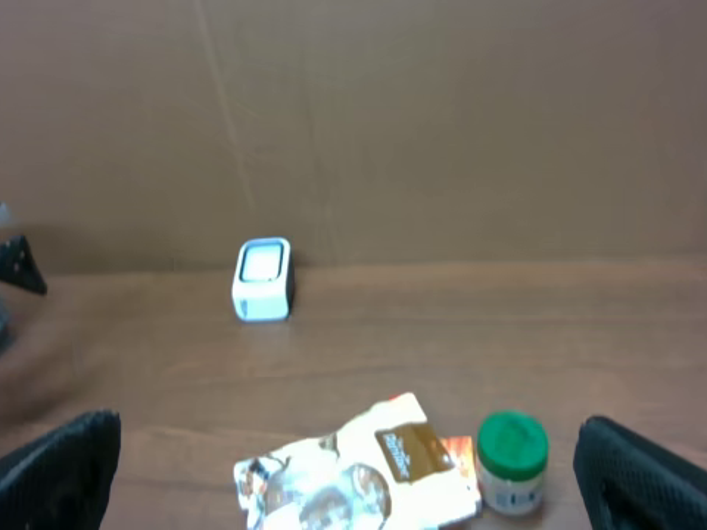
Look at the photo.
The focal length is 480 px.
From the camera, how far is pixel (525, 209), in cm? 78.4 centimeters.
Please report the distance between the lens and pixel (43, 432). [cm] 65.6 centimeters.
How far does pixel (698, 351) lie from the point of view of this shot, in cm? 61.3 centimeters.
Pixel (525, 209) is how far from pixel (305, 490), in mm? 547 millimeters.
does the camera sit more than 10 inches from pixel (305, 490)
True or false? True.
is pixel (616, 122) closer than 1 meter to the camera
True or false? True.
